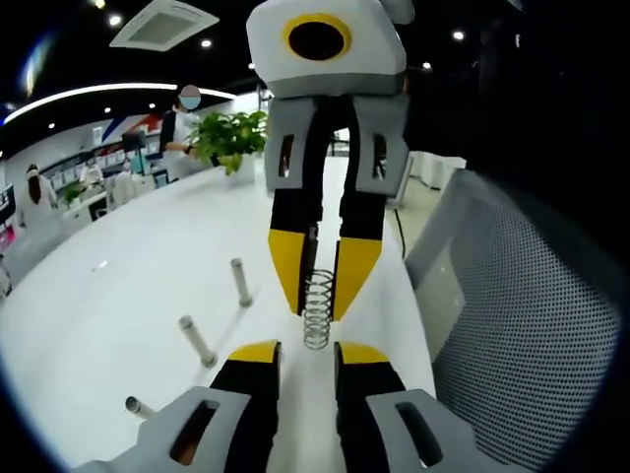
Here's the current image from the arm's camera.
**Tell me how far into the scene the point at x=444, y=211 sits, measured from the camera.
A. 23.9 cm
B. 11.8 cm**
A

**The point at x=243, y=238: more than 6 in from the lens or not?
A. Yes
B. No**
A

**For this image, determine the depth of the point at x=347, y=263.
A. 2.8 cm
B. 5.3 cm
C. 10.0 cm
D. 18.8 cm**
C

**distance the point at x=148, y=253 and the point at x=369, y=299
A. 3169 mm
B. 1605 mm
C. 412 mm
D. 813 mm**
C

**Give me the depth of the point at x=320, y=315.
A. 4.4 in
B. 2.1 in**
A

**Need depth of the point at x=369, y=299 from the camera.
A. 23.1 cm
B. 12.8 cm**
A

